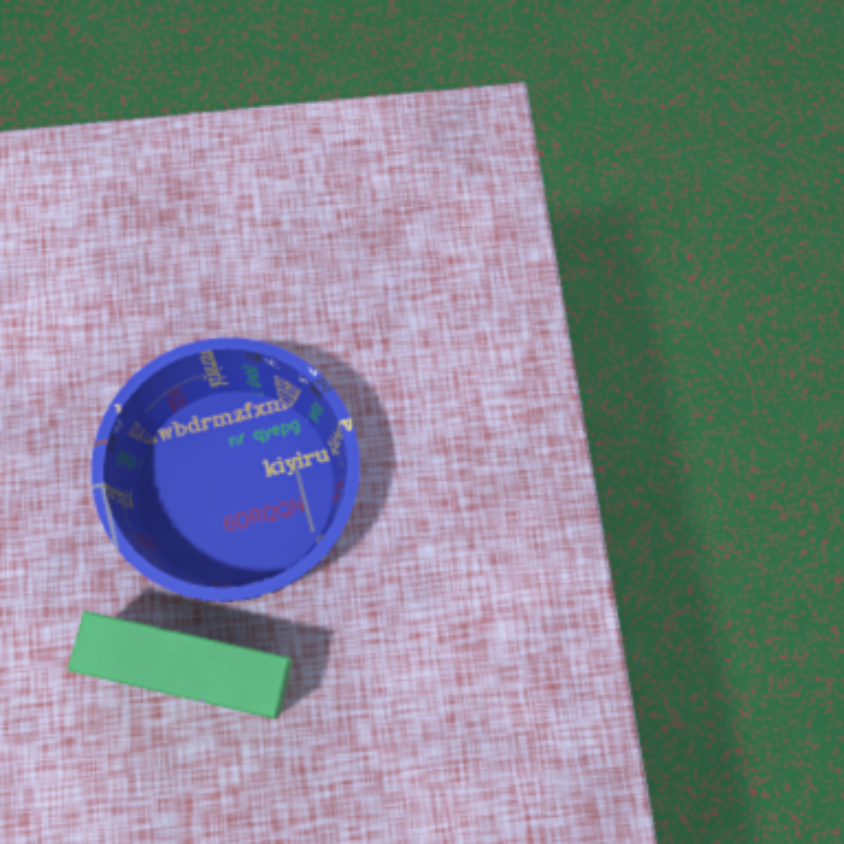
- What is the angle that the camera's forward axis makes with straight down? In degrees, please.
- approximately 15 deg
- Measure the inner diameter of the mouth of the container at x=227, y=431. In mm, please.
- approximately 92 mm
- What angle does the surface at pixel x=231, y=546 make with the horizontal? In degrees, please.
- approximately 0 deg
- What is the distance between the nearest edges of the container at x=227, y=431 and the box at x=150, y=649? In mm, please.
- approximately 13 mm
